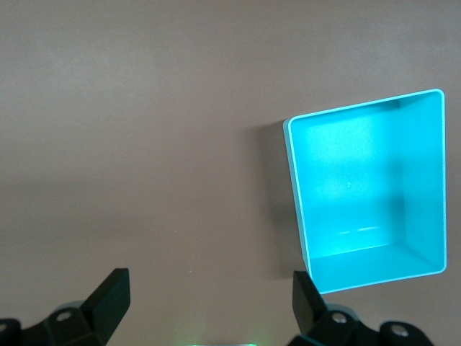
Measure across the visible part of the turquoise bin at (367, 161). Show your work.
Actual size ~ 33.0 cm
Edges: (362, 103), (389, 281)
Size in pixels = sqrt((389 - 362)**2 + (281 - 103)**2) = 180 px
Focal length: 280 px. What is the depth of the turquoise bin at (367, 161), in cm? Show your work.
Distance = focal length * actual size / size in pixels = 280 * 33.0 / 180 = 51.3 cm
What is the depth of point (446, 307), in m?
0.629
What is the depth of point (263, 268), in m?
0.600
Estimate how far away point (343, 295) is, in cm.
61.8
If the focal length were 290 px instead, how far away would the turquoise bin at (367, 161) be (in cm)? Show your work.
Distance = focal length * actual size / size in pixels = 290 * 33.0 / 180 = 53.2 cm
